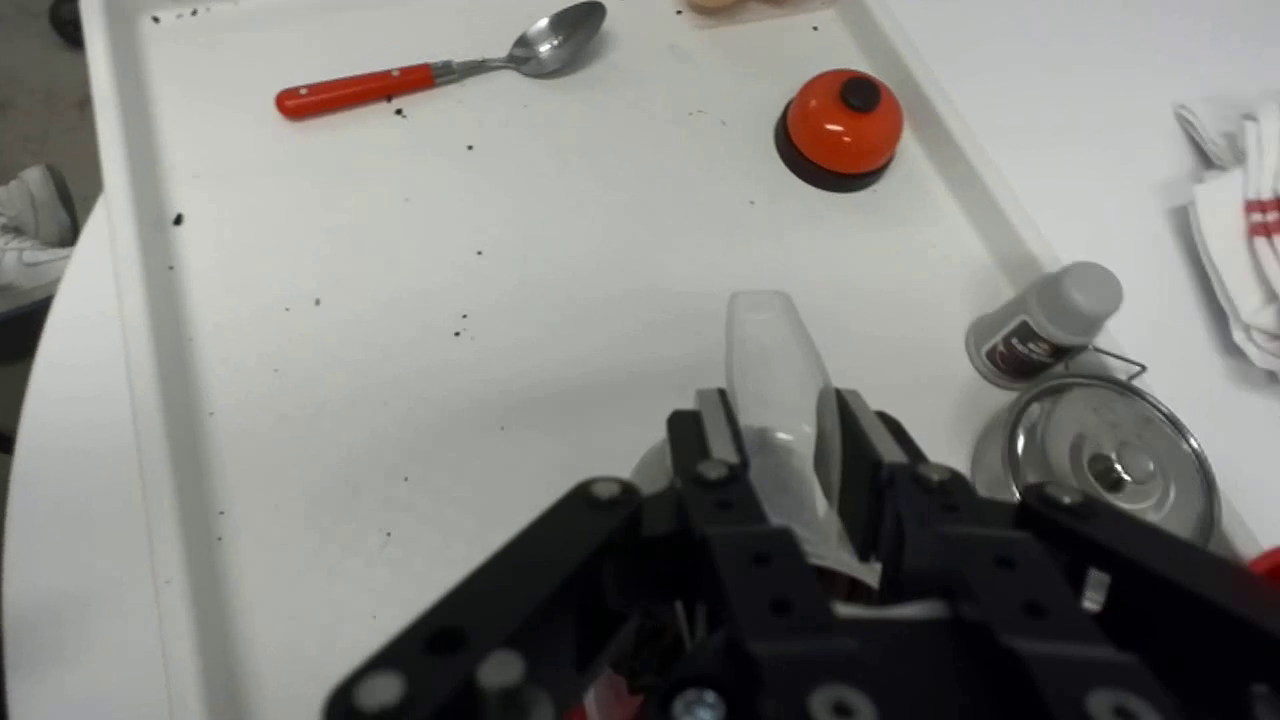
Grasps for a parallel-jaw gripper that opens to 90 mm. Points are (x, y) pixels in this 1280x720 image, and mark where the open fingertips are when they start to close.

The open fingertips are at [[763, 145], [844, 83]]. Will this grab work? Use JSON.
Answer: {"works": true}

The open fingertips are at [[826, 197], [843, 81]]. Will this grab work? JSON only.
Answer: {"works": true}

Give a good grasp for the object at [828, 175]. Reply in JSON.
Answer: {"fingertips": [[765, 105], [905, 171]]}

